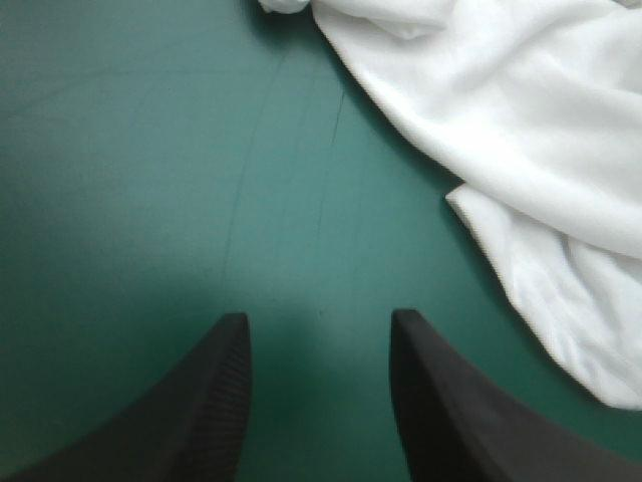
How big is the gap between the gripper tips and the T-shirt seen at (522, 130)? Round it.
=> 14 centimeters
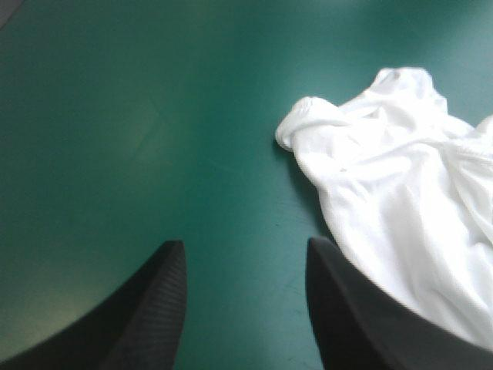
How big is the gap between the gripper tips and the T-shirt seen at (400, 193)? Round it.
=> 21 centimeters
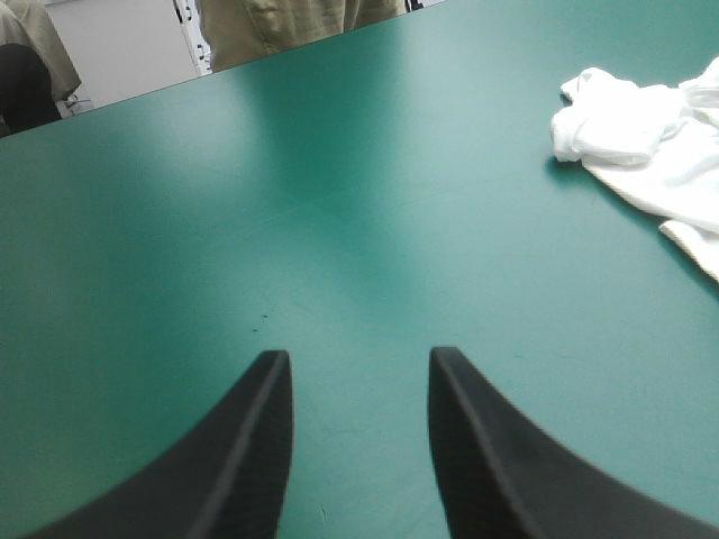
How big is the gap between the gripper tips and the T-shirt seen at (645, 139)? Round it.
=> 43 centimeters
